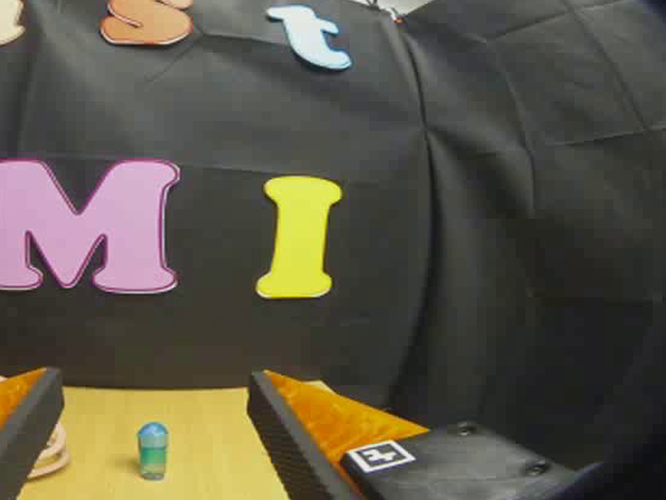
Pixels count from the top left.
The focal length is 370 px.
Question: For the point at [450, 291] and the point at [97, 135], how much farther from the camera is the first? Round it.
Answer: Looks like 0.37 m.

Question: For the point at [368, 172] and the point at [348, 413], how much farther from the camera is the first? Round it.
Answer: Looks like 0.68 m.

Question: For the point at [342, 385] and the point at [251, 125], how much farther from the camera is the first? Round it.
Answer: Looks like 0.22 m.

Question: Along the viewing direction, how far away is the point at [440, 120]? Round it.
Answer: The camera is 0.88 m from the point at [440, 120].

